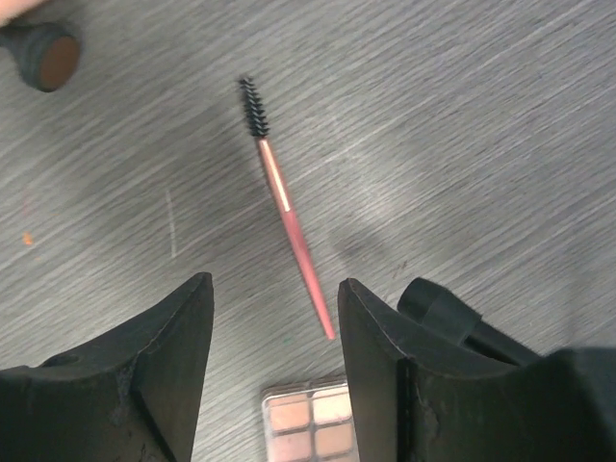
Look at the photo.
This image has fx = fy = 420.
The camera is separated from the spot at column 3, row 339 by 16 cm.
The estimated depth of the spot at column 432, row 267 from the camera is 19 cm.
The direct distance between the spot at column 3, row 339 and the spot at column 232, row 63 works out to 14 cm.
Taking depth into account, the spot at column 241, row 142 and the spot at column 488, row 226 are 12 cm apart.
